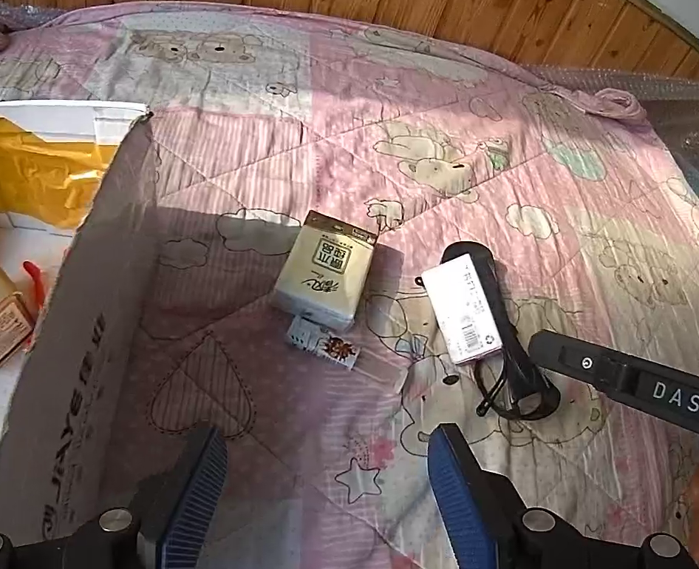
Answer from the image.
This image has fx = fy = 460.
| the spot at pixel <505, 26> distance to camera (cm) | 57.8 |
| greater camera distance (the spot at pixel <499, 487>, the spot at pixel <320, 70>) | spot at pixel <320, 70> |
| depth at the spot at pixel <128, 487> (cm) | 21.1 |
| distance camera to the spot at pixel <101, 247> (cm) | 17.8 |
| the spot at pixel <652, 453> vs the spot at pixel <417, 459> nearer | spot at pixel <417, 459> |
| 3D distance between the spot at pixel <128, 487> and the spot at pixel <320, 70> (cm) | 46.8 |
